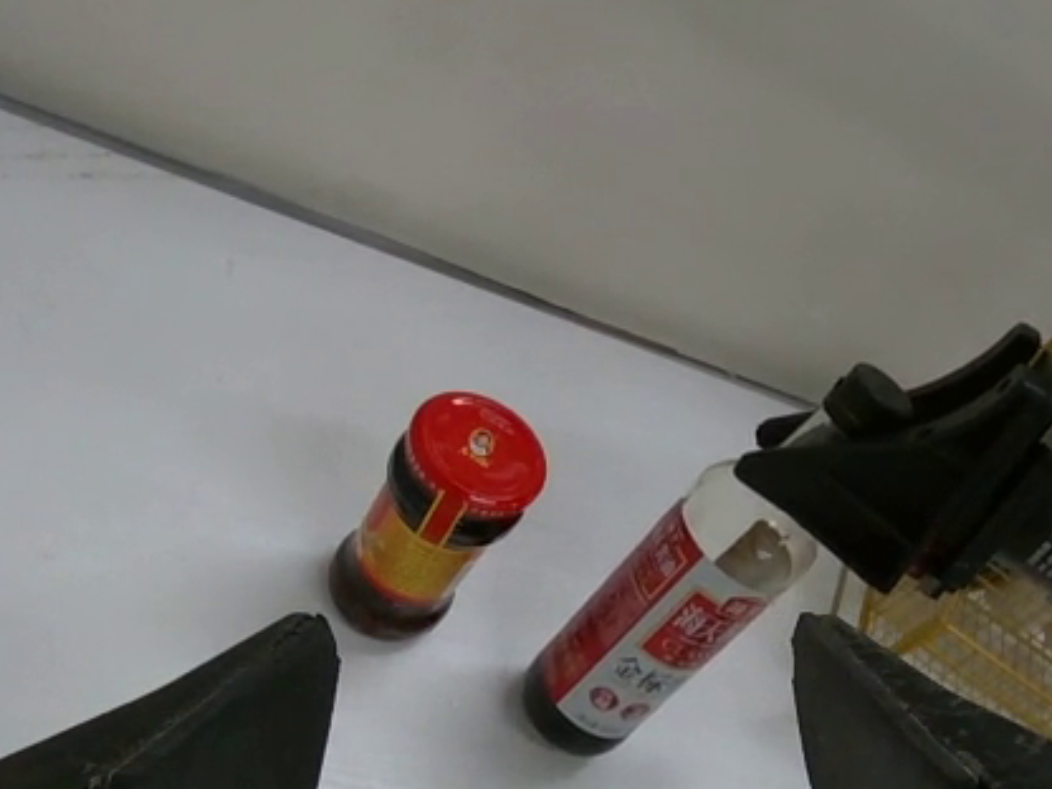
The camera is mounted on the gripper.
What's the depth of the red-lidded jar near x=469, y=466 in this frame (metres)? 0.432
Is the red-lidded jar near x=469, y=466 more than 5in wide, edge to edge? no
